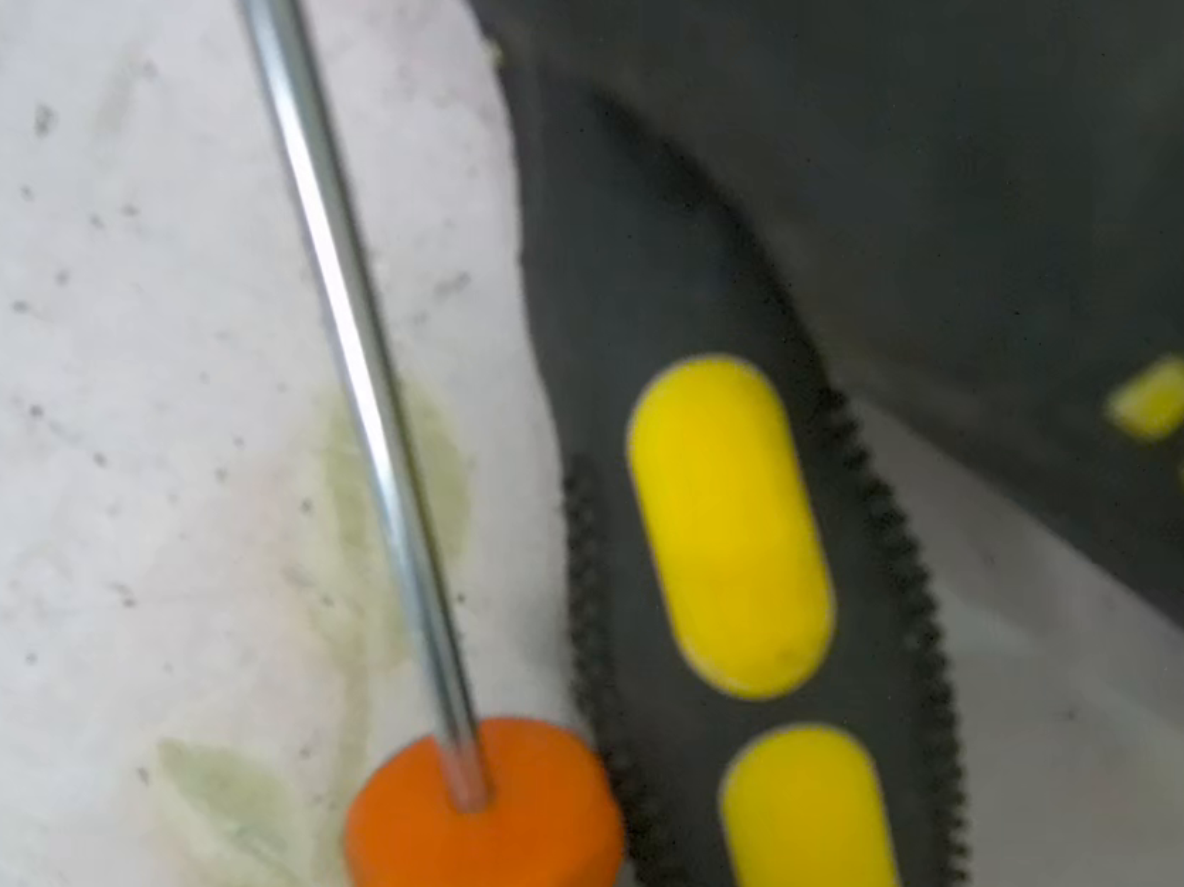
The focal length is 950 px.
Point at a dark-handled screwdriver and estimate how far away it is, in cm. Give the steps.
Pixel: (749, 607)
Edges: (568, 583), (902, 518)
Apparent size = √((902 - 568)² + (583 - 518)²) = 340 px
Actual size ≈ 2.3 cm
Depth = focal length × actual size / apparent size = 950 × 2.3 / 340 = 6.4 cm
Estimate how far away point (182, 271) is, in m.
0.081
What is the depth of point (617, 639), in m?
0.063
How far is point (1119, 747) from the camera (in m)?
0.089
